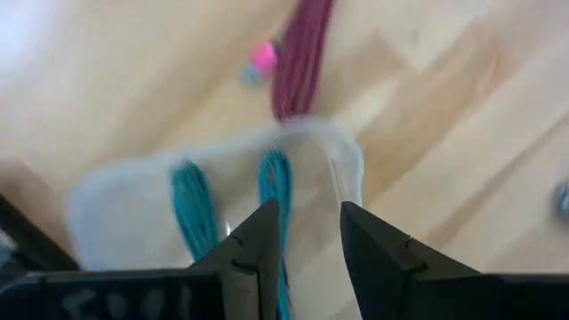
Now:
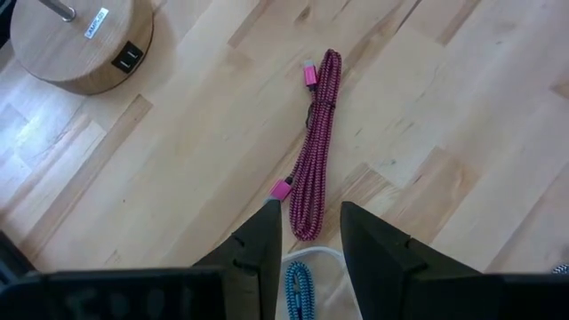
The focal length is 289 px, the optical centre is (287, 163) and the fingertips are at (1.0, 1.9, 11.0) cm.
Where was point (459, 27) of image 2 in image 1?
out of view
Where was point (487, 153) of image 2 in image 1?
[539, 33]
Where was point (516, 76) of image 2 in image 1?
out of view
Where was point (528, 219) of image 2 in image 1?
[558, 127]
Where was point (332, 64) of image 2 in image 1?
out of view
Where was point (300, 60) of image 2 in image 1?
out of view
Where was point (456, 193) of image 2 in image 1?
[486, 82]
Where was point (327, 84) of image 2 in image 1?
out of view
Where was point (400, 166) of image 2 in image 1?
[423, 39]
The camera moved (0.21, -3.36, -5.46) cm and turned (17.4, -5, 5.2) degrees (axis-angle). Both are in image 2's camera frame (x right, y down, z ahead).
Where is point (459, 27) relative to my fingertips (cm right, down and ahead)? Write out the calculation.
Match in image 1: out of view, so can't triangulate
Depth ≈ 25.9 cm
Right of the camera ≈ 15.6 cm
Down from the camera ≈ -12.4 cm
From the fingertips = (right, down, depth) - fingertips = (15.6, -12.4, 25.9) - (1.0, 1.9, 11.0) = (14.6, -14.3, 14.9) cm
Between the fingers? no
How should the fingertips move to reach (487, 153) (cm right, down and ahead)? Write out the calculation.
Match in image 1: (539, 33)
Lens distortion: small
Without the rotation = (539, 33) rotated by (-17.4, 5, -5.2) degrees = (550, 100)
Parallax in x = 550 - 487 = 63 px
Pixels from centre = 550 - 287 = 263 px
Depth = (focal length * move right - pixels from centre * move ahead) / parallax = (289 * 0.21 - 263 * (-5.46)) / 63 = (60.69 - (-1435.98)) / 63 = 1496.67 / 63 = 23.8 cm
Right of the camera ≈ 16.7 cm
Down from the camera ≈ -0.8 cm
From the fingertips = (right, down, depth) - fingertips = (16.7, -0.8, 23.8) - (1.0, 1.9, 11.0) = (15.7, -2.7, 12.8) cm
Between the fingers? no
